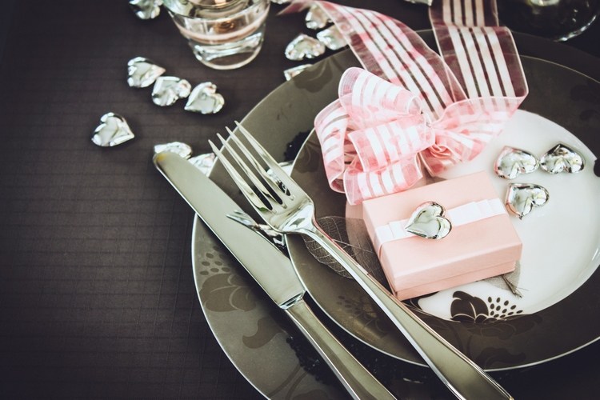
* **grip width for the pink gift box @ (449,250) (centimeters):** 6.5
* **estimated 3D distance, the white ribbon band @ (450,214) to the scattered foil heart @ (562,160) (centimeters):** 6.7
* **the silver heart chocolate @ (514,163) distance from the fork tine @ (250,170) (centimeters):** 13.1
